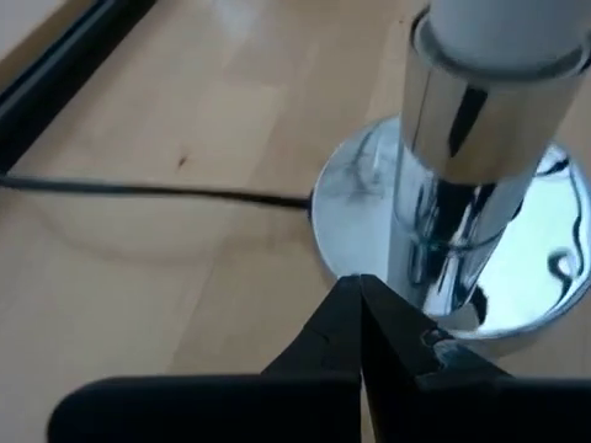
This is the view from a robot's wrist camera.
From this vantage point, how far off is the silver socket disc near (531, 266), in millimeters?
130 millimeters
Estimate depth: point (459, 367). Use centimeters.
5.8 centimeters
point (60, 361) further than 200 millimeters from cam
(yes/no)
no
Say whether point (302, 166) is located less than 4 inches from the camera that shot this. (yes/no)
no
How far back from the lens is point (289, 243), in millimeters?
159 millimeters
